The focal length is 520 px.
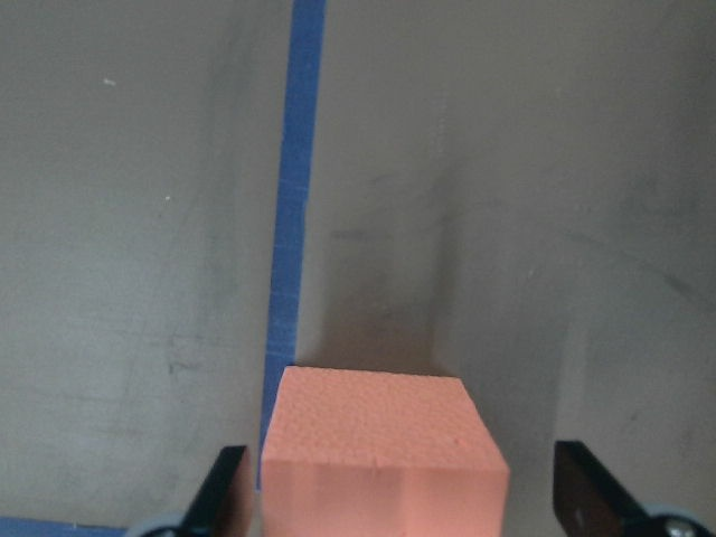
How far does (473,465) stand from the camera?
0.397ft

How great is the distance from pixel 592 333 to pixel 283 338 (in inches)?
4.14

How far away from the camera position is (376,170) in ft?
0.548

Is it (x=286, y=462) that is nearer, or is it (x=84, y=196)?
(x=286, y=462)

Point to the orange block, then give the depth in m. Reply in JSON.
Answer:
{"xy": [379, 446], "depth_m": 0.127}

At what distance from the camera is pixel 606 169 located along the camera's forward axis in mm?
167

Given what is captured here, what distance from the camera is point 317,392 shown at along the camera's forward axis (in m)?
0.157

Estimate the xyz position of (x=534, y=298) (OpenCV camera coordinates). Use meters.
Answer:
(0.059, 0.009, 0.175)

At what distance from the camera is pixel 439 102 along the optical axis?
0.163m

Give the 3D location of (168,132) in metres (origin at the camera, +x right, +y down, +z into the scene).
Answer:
(-0.061, -0.044, 0.165)

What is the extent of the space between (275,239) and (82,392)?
0.286 ft

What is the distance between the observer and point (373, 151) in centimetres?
16.6

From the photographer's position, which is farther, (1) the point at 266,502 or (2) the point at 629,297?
(2) the point at 629,297

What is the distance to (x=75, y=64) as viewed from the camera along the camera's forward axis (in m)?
0.161

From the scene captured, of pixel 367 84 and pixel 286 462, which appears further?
pixel 367 84

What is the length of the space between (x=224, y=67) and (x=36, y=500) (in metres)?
0.168

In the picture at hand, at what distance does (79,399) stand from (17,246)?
0.185 feet

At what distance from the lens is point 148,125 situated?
0.165 m
